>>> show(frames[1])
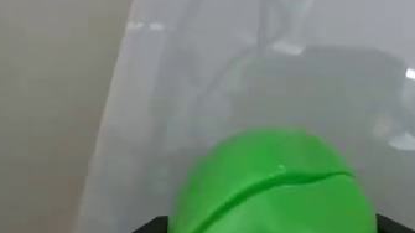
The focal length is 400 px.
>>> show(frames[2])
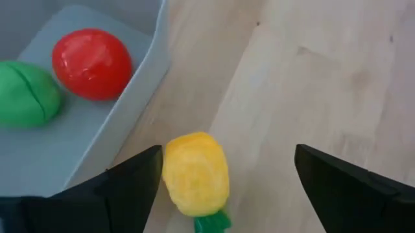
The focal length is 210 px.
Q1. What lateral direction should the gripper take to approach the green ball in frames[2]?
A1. Left.

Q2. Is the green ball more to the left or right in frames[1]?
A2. Right.

